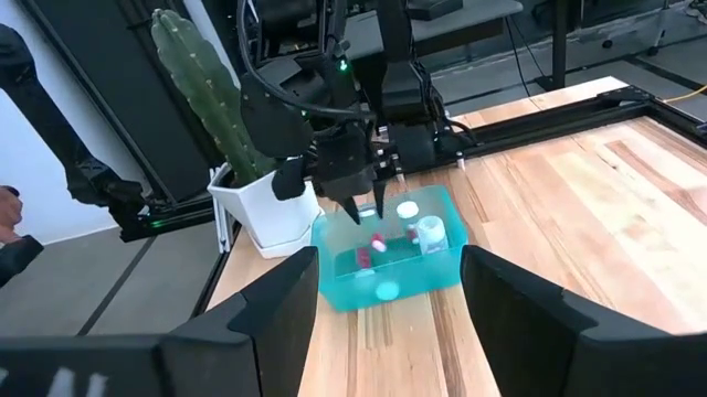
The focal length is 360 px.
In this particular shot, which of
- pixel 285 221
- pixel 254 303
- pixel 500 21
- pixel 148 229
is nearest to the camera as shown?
pixel 254 303

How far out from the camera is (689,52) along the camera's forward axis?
2.38 m

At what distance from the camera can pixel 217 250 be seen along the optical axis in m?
0.65

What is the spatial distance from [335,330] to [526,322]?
372mm

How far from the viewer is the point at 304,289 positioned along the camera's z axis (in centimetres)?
8.6

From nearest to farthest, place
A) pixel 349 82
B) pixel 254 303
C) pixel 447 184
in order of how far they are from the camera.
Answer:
pixel 254 303, pixel 349 82, pixel 447 184

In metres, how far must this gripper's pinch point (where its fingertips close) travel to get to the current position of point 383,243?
0.38

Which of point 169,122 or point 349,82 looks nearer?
point 349,82

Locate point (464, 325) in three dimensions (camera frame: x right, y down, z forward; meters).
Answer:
(0.109, 0.134, 0.373)

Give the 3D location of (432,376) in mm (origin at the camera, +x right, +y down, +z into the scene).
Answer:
(69, 171, 340)

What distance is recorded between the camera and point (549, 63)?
111.85 inches

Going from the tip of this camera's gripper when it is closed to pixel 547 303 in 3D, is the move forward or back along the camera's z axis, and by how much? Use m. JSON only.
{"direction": "back", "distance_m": 0.041}

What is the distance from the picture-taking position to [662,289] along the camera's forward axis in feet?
1.13

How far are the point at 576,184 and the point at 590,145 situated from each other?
0.11m

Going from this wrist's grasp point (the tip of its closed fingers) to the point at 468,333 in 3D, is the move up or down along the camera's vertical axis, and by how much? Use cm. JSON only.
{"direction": "down", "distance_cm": 12.0}

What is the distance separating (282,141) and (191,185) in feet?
9.50

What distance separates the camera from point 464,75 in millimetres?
3144

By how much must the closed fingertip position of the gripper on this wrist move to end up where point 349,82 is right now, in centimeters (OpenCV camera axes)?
(-2.1, -12.7, 22.3)

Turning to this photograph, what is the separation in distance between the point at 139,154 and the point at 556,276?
9.876 ft

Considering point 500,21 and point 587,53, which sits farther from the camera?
point 587,53

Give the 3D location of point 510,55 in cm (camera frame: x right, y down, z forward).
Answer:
(135.2, -128.7, 320.3)

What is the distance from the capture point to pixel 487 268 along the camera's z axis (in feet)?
0.29

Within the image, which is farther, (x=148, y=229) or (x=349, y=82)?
(x=148, y=229)

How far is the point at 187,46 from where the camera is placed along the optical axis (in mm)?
425

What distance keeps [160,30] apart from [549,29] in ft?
11.78

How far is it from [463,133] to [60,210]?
332.3 cm

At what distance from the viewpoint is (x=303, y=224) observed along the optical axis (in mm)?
533
